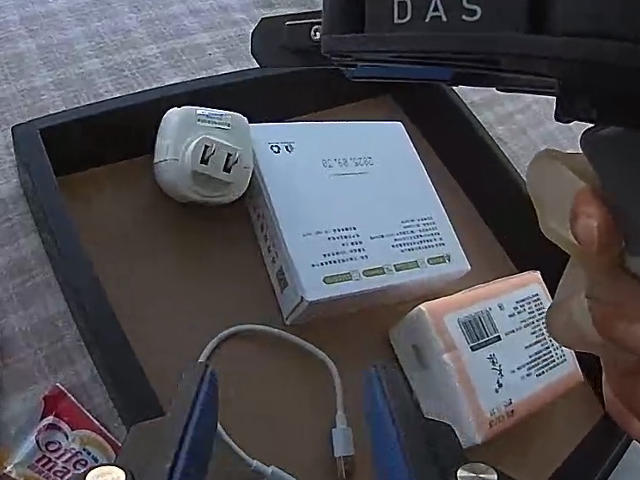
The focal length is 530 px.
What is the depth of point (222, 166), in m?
0.284
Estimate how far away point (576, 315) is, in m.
0.137
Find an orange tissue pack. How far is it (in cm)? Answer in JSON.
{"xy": [490, 352], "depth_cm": 28.3}
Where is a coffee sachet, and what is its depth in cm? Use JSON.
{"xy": [61, 438], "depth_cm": 22.7}
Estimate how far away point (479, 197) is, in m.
0.406
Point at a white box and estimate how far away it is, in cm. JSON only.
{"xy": [353, 215], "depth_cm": 31.2}
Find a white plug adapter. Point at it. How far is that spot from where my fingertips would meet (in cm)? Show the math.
Where the fingertips would meet: at (292, 375), depth ~ 13.1 cm
White plug adapter: at (204, 163), depth ~ 27.7 cm
Forward = object depth - fingertip depth = 27.7 - 13.1 = 14.6 cm
Right of the fingertips ~ -4.7 cm
Down from the fingertips ~ -7.4 cm
Distance = sqrt(forward**2 + right**2 + down**2) = sqrt(14.6**2 + (-4.7)**2 + (-7.4)**2) = 17.0 cm
